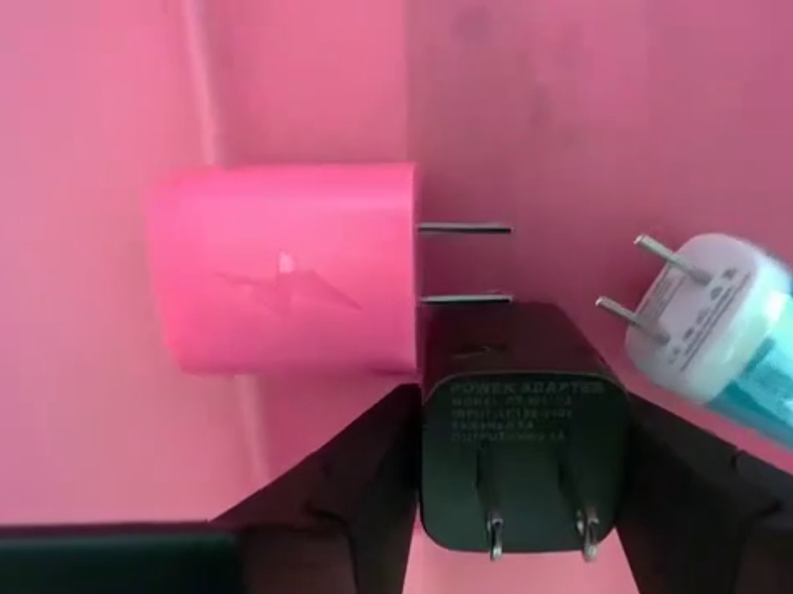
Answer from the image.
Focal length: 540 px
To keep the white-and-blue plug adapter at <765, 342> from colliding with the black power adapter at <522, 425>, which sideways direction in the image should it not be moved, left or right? left
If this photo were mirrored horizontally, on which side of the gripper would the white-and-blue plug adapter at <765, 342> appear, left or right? left
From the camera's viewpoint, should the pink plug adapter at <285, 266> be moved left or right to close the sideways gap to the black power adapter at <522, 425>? right
